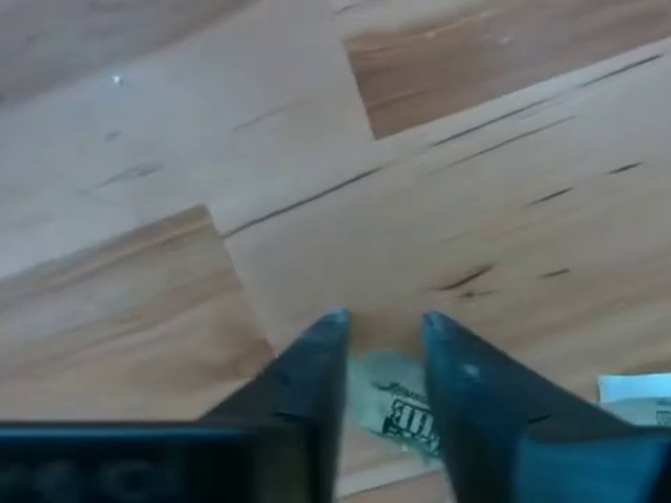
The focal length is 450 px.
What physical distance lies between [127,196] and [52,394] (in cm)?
5.6

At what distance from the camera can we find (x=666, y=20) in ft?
0.28

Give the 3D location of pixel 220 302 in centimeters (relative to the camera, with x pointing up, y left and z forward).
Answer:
(-1.2, 2.6, 10.5)

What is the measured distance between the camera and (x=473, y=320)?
0.344 feet

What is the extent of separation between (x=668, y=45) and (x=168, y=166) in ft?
0.34

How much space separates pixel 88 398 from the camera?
0.11 meters

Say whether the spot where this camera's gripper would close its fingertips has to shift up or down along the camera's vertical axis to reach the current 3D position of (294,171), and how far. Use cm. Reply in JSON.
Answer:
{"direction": "up", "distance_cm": 3.7}

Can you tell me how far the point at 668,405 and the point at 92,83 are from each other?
14.7 centimetres

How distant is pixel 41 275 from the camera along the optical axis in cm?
10.3

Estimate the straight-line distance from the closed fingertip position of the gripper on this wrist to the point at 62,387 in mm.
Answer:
82

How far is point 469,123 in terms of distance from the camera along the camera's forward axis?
92 millimetres

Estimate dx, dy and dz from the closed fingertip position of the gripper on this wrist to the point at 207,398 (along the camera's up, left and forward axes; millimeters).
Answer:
(-16, 45, 3)

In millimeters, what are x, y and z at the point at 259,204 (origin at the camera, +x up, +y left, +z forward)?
(10, 16, 98)

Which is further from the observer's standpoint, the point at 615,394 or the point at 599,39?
the point at 615,394

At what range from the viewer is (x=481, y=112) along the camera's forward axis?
91 mm

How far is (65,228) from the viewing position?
0.10m

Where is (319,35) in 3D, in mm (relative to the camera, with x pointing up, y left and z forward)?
(42, 3, 88)

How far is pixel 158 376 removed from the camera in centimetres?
11.1

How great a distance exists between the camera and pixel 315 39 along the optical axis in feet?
0.29

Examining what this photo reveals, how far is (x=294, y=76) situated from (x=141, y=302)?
61 millimetres

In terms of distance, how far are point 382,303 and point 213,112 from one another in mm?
55

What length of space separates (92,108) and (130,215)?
23mm

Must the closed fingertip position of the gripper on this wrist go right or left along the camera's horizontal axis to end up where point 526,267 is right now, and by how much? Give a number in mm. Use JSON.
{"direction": "right", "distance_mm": 30}
